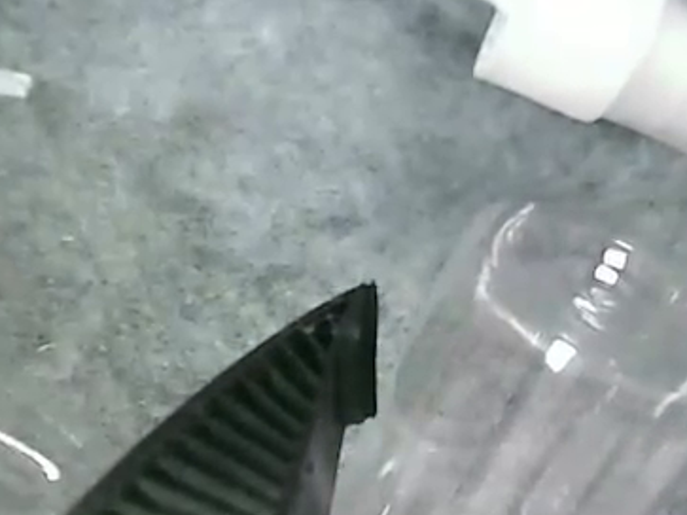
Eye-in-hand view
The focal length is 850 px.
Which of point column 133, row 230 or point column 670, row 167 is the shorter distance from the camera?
Point column 670, row 167.
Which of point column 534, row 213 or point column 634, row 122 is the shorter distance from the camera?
Point column 634, row 122.
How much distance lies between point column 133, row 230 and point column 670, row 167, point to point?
Approx. 9cm.
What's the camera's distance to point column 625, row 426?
Approx. 14cm.
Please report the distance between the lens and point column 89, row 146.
Approx. 14cm.
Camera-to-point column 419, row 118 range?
Approx. 13cm.
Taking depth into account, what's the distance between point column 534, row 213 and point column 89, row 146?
Approx. 7cm.
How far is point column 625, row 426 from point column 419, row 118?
Approx. 6cm.
